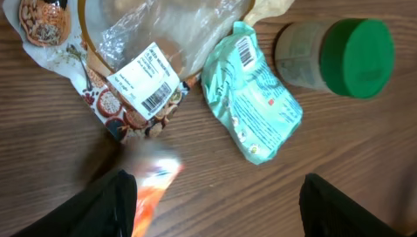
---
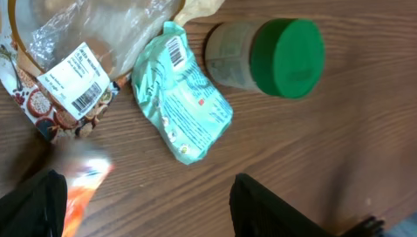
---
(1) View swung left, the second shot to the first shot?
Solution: yes
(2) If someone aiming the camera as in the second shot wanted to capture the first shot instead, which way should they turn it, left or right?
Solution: left
